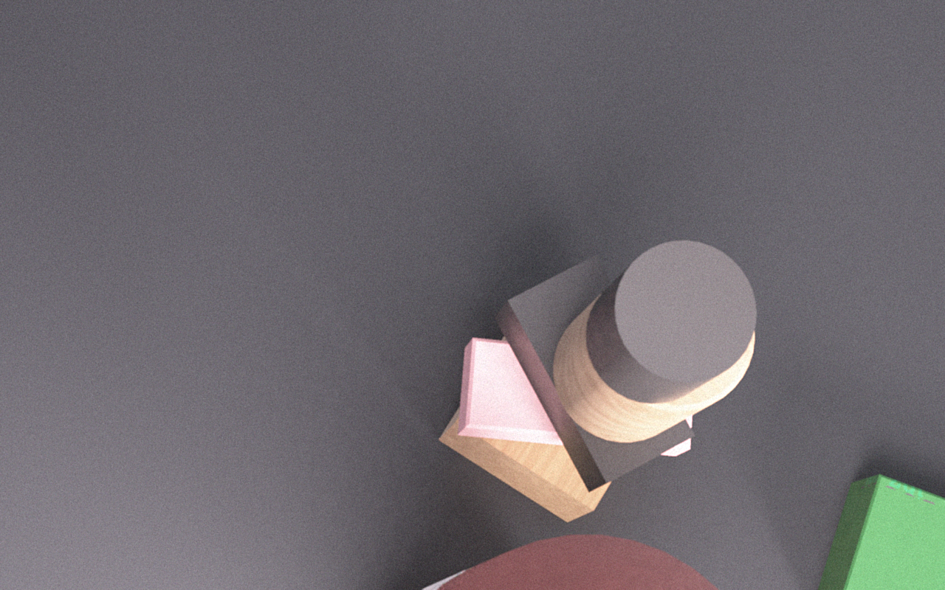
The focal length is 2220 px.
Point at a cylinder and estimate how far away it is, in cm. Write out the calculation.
Location: (671, 322)
Endpoints: (621, 274), (720, 373)
Span in pixels = √((720 − 621)² + (373 − 274)²) = 140 px
Actual span ≈ 3.4 cm
Depth = focal length × actual span / span in pixels = 2220 × 3.4 / 140 = 53.9 cm
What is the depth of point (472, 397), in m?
0.68
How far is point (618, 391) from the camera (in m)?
0.57
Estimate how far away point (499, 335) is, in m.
0.76
